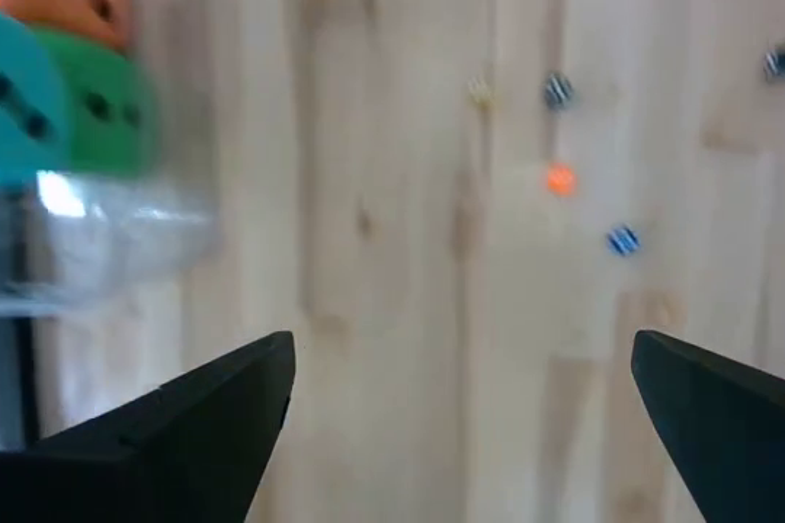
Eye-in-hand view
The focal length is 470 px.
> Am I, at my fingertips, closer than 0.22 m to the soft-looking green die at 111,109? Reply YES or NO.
NO
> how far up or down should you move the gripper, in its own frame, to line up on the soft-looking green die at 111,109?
up: 0.048 m
